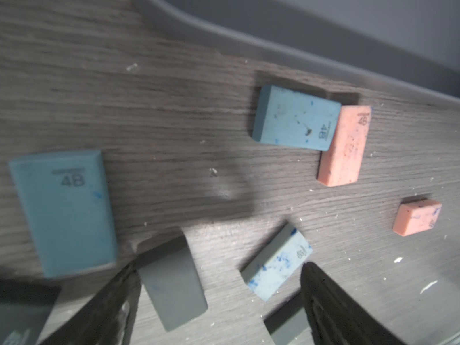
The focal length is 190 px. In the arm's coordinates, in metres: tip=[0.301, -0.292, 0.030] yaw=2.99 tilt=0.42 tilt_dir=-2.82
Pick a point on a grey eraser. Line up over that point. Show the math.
Grey eraser: at (172, 286)
Where the gripper would land: (207, 255)
Error right in the picture ≈ -0.020 m
Error up in the picture ≈ -0.005 m
Picture right, in the arm's axes = (cos(yaw), sin(yaw)) = (cos(2.99), sin(2.99)) = (-0.989, 0.151)
Picture up, in the arm's axes = (-sin(yaw), cos(yaw)) = (-0.151, -0.989)
Move = error right × picture right + error up × picture up = -0.020 × (-0.989, 0.151) + (-0.005) × (-0.151, -0.989) = (0.021, 0.002) m
New position = tip + move = (0.301, -0.292) + (0.021, 0.002) = (0.322, -0.290) m
Distance to move = √(0.021² + 0.002²) = 0.021 m
Lined up to begin with (within 0.02 m)? 0.021 ≥ 0.02, so no
